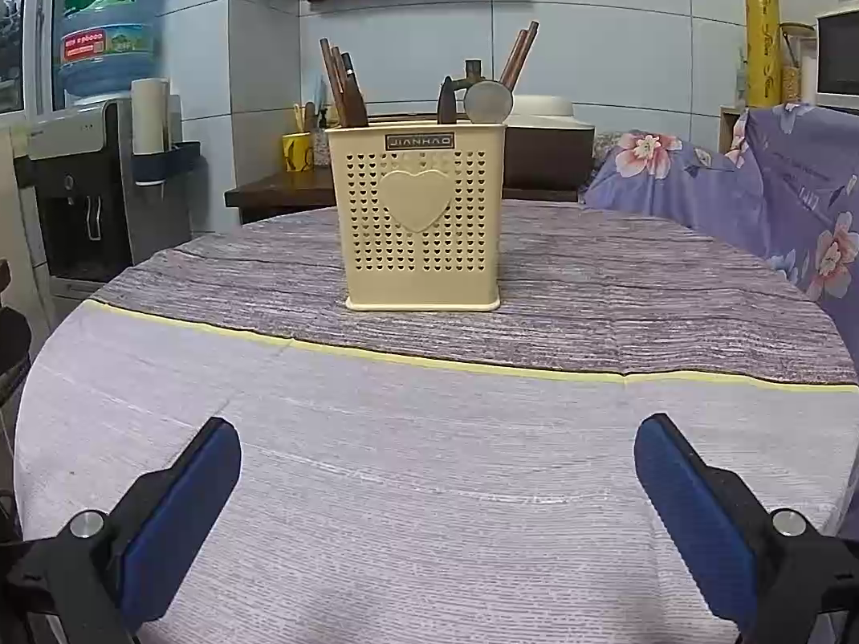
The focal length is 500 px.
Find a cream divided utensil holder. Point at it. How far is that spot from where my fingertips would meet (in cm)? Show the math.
Where the fingertips would meet: at (441, 416), depth ≈ 12.9 cm
Cream divided utensil holder: at (420, 189), depth ≈ 38.0 cm
Ahead = object depth − fingertip depth = 38.0 − 12.9 = 25.1 cm
Right of the fingertips ≈ -1.4 cm
Down from the fingertips ≈ -10.6 cm
Total distance = √(ahead² + right² + down²) = √(25.1² + (-1.4)² + (-10.6)²) = 27.3 cm
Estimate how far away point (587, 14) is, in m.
1.216
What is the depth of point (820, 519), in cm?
16.5
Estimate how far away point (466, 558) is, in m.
0.180
